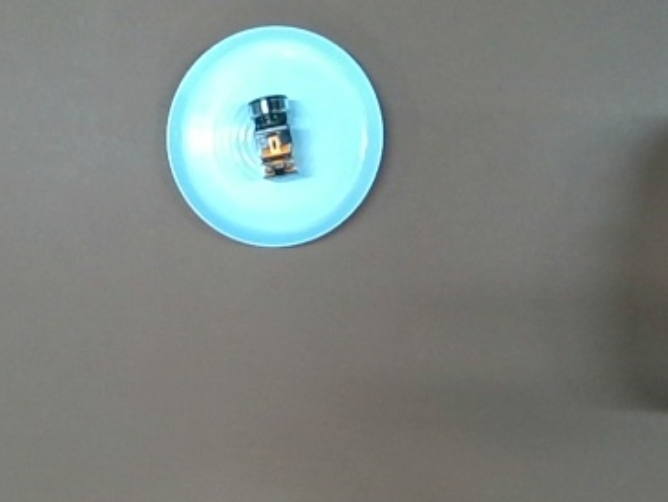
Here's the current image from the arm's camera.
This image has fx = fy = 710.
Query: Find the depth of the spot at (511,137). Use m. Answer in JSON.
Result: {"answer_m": 0.632}
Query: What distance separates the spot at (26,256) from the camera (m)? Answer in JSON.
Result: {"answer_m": 0.629}
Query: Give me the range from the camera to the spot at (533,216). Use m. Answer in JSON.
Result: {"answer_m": 0.637}
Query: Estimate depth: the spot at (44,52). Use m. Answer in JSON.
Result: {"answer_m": 0.616}
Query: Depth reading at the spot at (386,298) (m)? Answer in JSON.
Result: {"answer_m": 0.640}
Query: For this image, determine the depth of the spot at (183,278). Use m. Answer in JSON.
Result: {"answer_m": 0.635}
